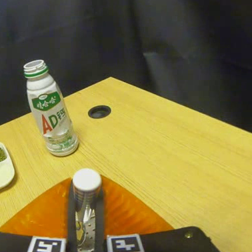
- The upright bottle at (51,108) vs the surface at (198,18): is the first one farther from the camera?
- no
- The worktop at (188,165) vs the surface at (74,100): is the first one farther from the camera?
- no
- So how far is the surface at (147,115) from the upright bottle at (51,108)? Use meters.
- about 0.219 m
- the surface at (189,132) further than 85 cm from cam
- no
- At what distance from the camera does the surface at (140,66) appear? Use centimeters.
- about 88.7 cm
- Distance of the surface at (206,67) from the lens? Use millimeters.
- about 700 mm
